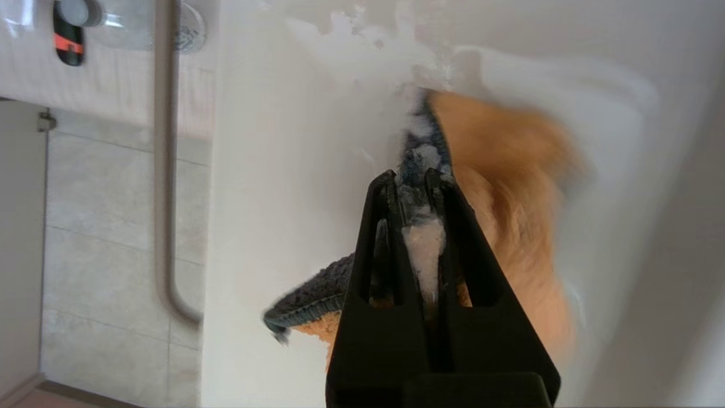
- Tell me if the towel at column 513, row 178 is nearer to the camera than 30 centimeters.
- Yes
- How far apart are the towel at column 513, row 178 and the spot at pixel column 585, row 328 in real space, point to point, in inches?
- 4.1 inches
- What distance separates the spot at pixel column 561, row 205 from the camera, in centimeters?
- 19.8 centimeters
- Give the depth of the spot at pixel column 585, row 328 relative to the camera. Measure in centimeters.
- 21.4 centimeters
